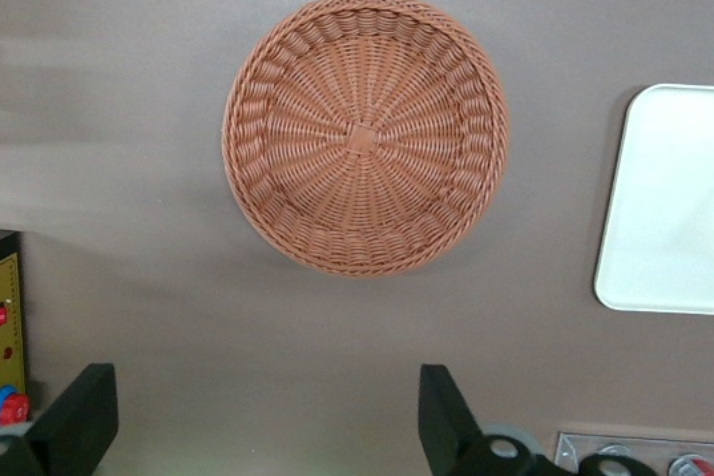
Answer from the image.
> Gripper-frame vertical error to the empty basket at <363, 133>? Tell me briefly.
65 mm up relative to the gripper axis.
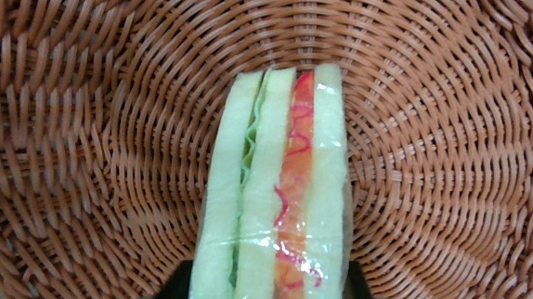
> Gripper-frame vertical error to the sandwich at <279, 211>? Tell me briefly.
42 mm up relative to the gripper axis.
